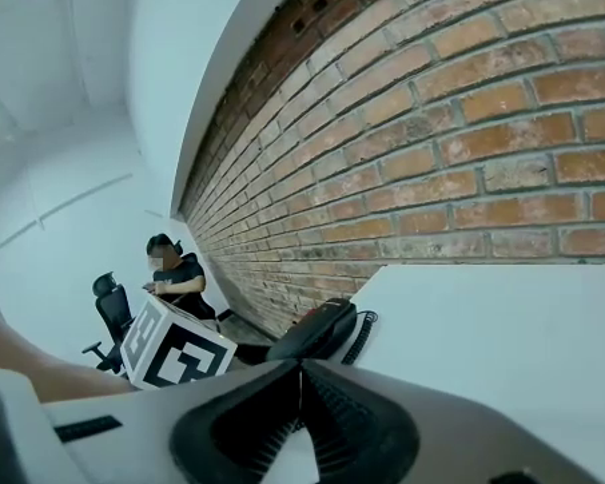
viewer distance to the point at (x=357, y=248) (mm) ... 526
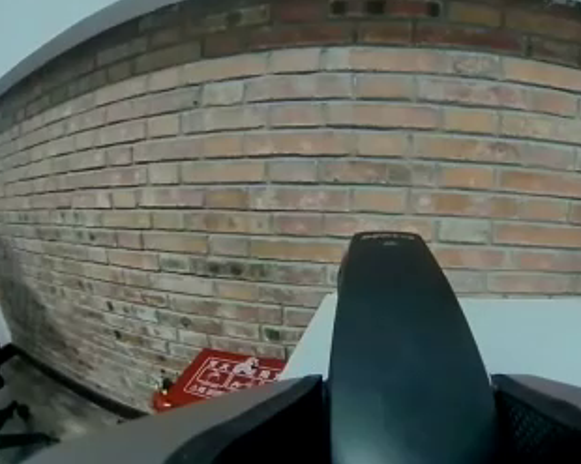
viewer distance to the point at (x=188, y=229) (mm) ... 753
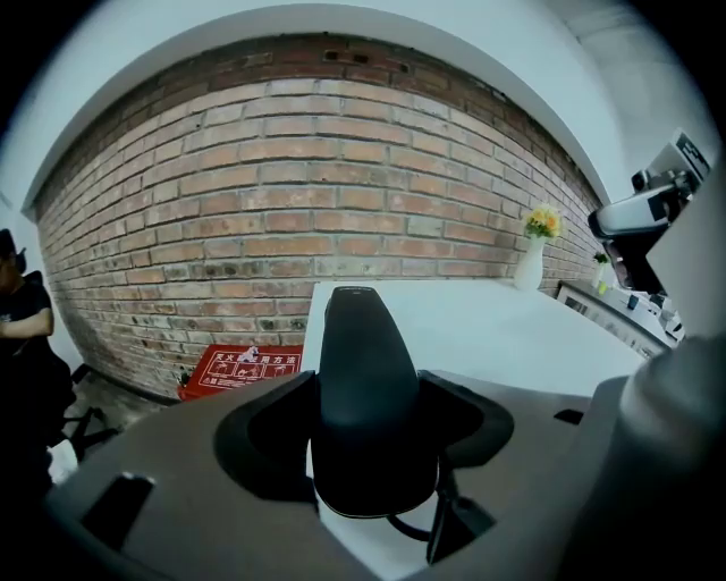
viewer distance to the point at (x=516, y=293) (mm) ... 462
